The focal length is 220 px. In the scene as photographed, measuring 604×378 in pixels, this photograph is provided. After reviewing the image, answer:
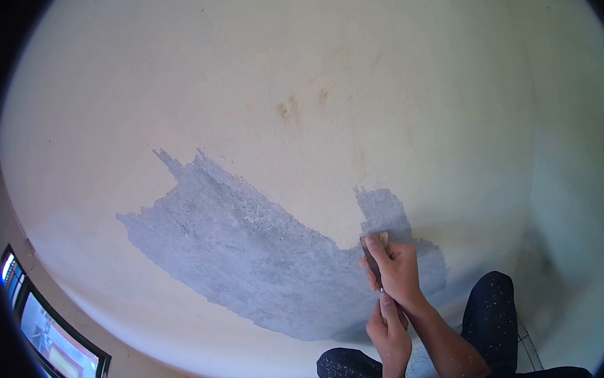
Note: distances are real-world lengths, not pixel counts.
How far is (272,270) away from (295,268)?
0.045 meters

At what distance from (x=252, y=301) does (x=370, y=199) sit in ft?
1.185

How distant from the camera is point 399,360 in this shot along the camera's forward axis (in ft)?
0.753

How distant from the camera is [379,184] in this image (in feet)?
0.969

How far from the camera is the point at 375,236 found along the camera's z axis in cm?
33.2

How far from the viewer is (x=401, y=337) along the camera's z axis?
9.56 inches

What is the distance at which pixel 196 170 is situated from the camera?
282 millimetres

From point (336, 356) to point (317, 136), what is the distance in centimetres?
60.5

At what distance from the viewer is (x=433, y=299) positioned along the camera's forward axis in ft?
1.637

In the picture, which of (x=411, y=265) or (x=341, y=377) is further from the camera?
(x=341, y=377)

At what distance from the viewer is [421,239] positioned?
0.358 metres

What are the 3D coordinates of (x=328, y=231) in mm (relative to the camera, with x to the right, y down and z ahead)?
(43, 69, 339)

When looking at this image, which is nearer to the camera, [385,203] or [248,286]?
[385,203]

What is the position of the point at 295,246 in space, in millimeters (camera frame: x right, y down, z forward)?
(-12, 96, 354)

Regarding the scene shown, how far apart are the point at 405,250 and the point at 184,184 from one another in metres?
0.362

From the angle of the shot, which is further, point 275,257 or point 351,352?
point 351,352

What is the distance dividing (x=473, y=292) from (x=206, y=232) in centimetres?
67.4

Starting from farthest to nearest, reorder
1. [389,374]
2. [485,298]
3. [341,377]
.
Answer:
[341,377] → [485,298] → [389,374]

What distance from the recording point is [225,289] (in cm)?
42.2

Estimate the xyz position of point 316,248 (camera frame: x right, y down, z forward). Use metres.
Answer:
(0.024, 0.101, 0.358)

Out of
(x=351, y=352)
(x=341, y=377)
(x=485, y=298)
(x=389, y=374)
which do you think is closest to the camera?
(x=389, y=374)

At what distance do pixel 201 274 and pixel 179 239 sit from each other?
0.339 feet

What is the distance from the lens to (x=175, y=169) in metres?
0.279
